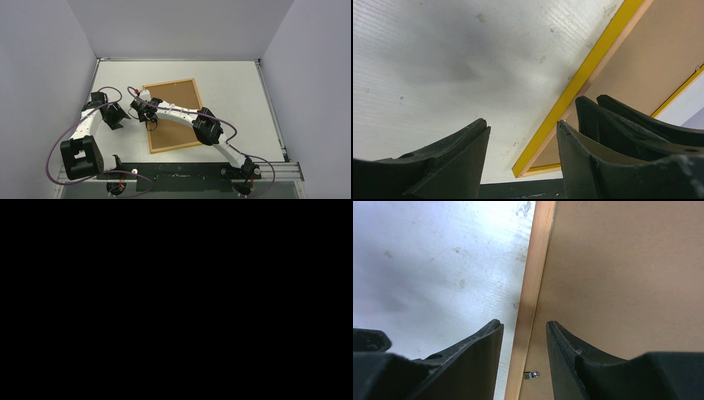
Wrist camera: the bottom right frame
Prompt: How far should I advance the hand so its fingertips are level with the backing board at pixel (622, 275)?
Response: 3.3 centimetres

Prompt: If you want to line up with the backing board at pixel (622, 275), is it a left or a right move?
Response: Right

